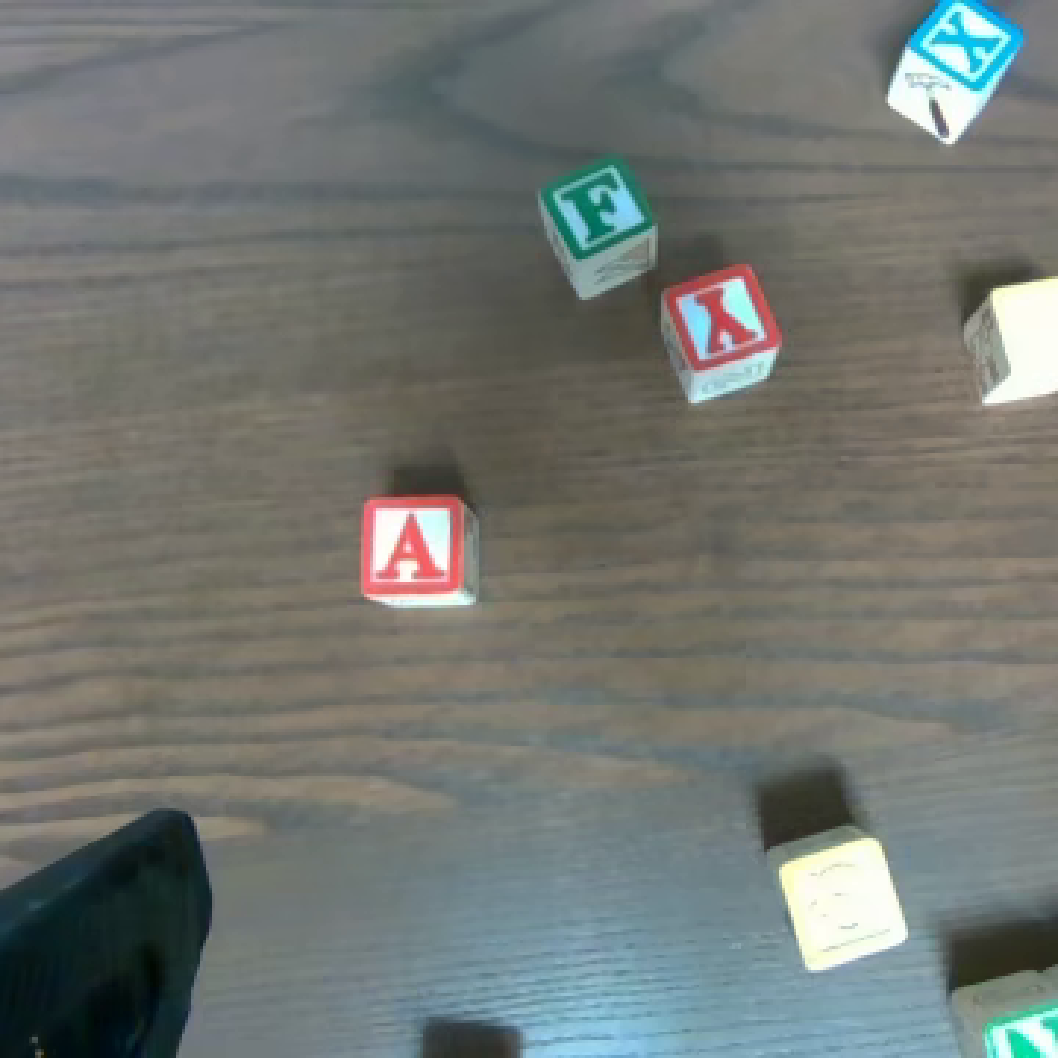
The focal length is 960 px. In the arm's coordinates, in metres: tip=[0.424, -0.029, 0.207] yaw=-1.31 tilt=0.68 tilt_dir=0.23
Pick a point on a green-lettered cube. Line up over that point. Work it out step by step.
Green-lettered cube: pixel (598, 210)
Where the gripper would land: (635, 784)
Gap right in the image ≈ -0.014 m
Gap up in the image ≈ 0.183 m
Image right, in the arm's axes = (cos(yaw), sin(yaw)) = (cos(-1.31), sin(-1.31)) = (0.258, -0.966)
Image up, in the arm's axes = (-sin(yaw), cos(yaw)) = (0.966, 0.258)
Move = gap right × image right + gap up × image up = -0.014 × (0.258, -0.966) + 0.183 × (0.966, 0.258) = (0.173, 0.061) m
Goal = tip + move = (0.424, -0.029) + (0.173, 0.061) = (0.597, 0.032) m
Length of the move = √(0.173² + 0.061²) = 0.183 m
Lined up before the move (within 0.02 m)? 0.183 ≥ 0.02, so no
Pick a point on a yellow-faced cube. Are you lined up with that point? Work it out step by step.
Yellow-faced cube: pixel (833, 865)
Where the gripper would land: (635, 784)
Gap right in the image ≈ 0.058 m
Gap up in the image ≈ -0.021 m
Image right, in the arm's axes = (cos(yaw), sin(yaw)) = (cos(-1.31), sin(-1.31)) = (0.258, -0.966)
Image up, in the arm's axes = (-sin(yaw), cos(yaw)) = (0.966, 0.258)
Move = gap right × image right + gap up × image up = 0.058 × (0.258, -0.966) + (-0.021) × (0.966, 0.258) = (-0.005, -0.061) m
Goal = tip + move = (0.424, -0.029) + (-0.005, -0.061) = (0.419, -0.090) m
Length of the move = √((-0.005)² + (-0.061)²) = 0.061 m
Lined up (within 0.02 m)? 0.061 ≥ 0.02, so no
